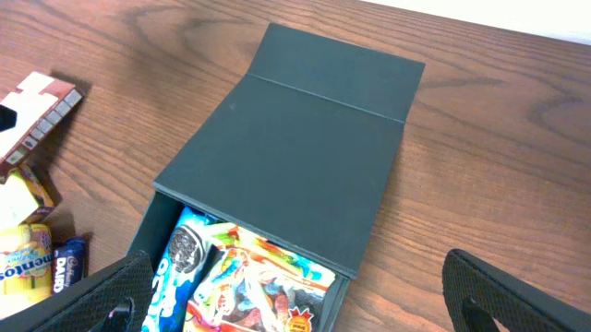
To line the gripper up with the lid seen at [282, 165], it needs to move 0.5 inches to the left.
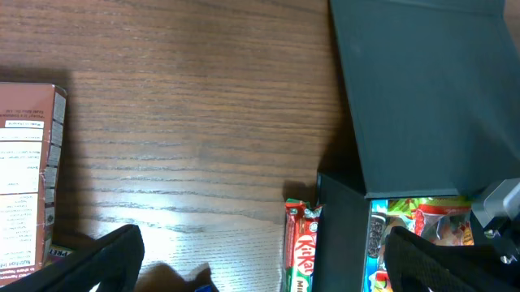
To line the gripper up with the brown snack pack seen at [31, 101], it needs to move 6.1 inches to the left.
